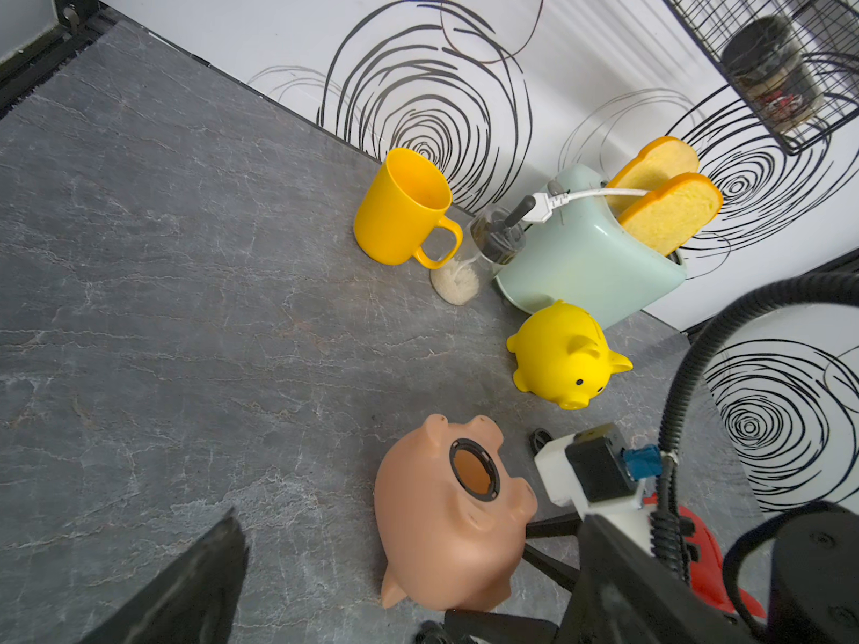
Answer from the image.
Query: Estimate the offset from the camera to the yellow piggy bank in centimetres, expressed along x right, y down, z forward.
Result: 16.8, 2.8, 40.1
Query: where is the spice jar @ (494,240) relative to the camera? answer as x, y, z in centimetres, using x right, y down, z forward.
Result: 8.9, -8.5, 38.4
